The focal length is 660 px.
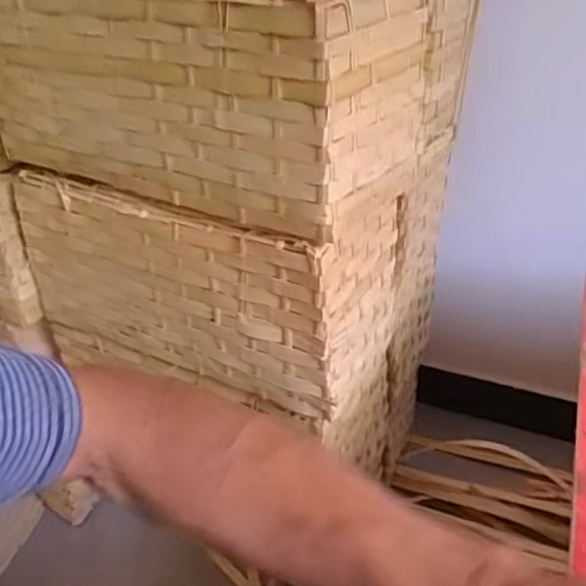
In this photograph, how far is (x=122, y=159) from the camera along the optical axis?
0.650 meters

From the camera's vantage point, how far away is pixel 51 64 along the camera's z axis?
0.631m

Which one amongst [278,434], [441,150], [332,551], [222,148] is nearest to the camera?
[332,551]

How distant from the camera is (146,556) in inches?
40.64

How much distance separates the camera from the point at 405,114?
0.614 m

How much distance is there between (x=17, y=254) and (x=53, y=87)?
0.847 ft

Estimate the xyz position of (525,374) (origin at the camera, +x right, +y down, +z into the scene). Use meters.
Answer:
(0.392, 0.137, 1.114)

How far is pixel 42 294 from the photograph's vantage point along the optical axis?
0.830 m

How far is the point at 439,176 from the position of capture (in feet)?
2.885

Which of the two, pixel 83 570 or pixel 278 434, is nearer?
pixel 278 434

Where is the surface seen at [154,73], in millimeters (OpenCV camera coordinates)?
(-122, -193, 576)

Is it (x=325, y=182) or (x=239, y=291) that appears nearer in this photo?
(x=325, y=182)

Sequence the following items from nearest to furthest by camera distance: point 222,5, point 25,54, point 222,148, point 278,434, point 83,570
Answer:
point 278,434
point 222,5
point 222,148
point 25,54
point 83,570

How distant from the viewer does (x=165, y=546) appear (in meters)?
1.034

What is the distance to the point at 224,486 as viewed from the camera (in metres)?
0.324

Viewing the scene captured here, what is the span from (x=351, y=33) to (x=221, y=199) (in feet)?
0.613

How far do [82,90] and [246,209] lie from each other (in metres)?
0.201

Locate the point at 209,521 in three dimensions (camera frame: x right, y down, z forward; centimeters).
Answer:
(-4.1, 11.3, 32.4)

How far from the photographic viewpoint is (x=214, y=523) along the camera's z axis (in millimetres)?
323

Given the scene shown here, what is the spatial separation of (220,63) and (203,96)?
3.4 centimetres

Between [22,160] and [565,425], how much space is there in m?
0.963

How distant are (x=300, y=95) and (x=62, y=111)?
27.2cm

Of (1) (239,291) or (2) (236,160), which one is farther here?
(1) (239,291)
